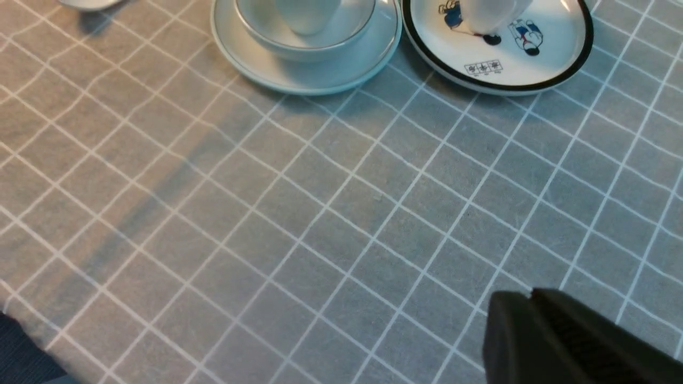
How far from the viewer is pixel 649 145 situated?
45.3 cm

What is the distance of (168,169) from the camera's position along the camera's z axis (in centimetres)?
41.1

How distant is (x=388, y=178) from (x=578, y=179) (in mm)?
171

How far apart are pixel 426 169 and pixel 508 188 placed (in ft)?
0.243

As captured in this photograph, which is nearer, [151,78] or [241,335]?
[241,335]

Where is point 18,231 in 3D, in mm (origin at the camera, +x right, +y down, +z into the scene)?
(-259, 24, 380)

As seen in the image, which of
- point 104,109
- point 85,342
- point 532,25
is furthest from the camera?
point 532,25

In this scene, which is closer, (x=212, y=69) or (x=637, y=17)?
(x=212, y=69)

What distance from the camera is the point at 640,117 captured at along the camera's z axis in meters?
0.466

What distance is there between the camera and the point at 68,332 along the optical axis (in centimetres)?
35.2

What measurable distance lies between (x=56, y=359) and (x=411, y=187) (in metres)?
0.299

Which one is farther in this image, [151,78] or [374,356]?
[151,78]

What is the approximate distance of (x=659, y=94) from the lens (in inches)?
18.90

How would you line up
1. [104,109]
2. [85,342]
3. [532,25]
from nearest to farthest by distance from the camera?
[85,342], [104,109], [532,25]

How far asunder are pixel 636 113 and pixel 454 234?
0.748ft

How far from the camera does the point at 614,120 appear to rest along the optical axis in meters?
0.463

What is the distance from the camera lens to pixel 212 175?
1.349ft

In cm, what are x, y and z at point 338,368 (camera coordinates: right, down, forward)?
(-0.9, 12.2, 35.5)

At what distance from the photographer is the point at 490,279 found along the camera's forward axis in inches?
15.37

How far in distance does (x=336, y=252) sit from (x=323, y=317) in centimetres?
5.3

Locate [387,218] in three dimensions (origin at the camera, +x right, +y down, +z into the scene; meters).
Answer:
(0.031, 0.015, 0.406)

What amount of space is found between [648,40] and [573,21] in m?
0.088

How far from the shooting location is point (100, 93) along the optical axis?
437mm
